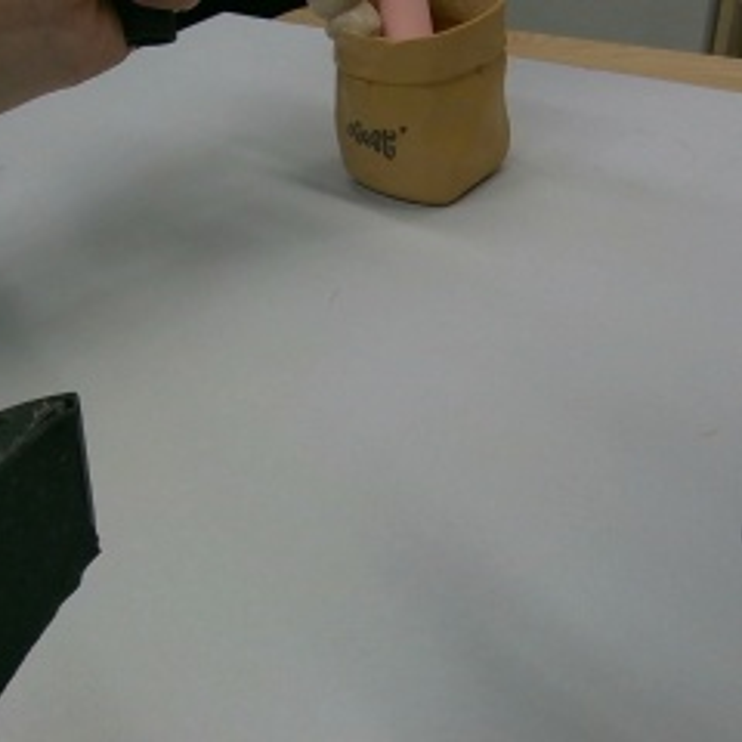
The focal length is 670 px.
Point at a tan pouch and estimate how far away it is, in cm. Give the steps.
Position in the image: (418, 88)
Opposite edges: (338, 102), (502, 102)
Span in pixels = 502 - 338 = 164 px
True span ≈ 7.4 cm
Distance from the camera = focal length * true span / span in pixels = 670 * 7.4 / 164 = 30.2 cm
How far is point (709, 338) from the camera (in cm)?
22.2
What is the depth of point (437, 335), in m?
0.248
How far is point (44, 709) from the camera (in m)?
0.168
